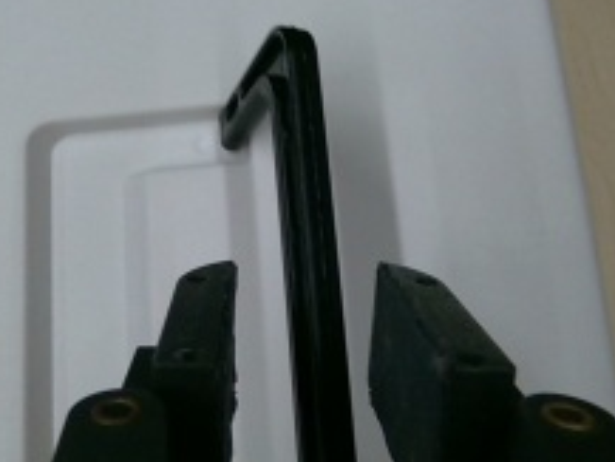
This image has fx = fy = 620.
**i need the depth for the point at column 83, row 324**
~159 mm

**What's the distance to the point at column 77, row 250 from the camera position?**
~164 mm

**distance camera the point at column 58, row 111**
~171 mm

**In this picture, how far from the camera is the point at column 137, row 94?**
~172 mm

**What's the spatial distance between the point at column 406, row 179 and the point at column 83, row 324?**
~94 mm

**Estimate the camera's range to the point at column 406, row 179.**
~167 mm

